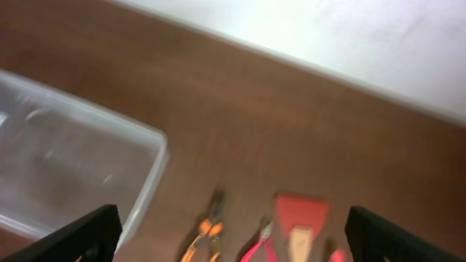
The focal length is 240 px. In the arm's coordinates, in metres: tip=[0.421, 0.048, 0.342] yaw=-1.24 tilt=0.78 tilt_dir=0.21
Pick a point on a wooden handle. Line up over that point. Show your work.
Wooden handle: at (300, 241)
Where the gripper would land: (209, 215)
Gap right in the image ≈ 0.158 m
Gap up in the image ≈ -0.042 m
Image right, in the arm's axes = (cos(yaw), sin(yaw)) = (cos(-1.24), sin(-1.24)) = (0.325, -0.946)
Image up, in the arm's axes = (-sin(yaw), cos(yaw)) = (0.946, 0.325)
Move = gap right × image right + gap up × image up = 0.158 × (0.325, -0.946) + (-0.042) × (0.946, 0.325) = (0.012, -0.163) m
Goal = tip + move = (0.421, 0.048) + (0.012, -0.163) = (0.433, -0.115) m
Length of the move = √(0.012² + (-0.163)²) = 0.163 m
Lined up before the move (within 0.02 m)? 0.163 ≥ 0.02, so no
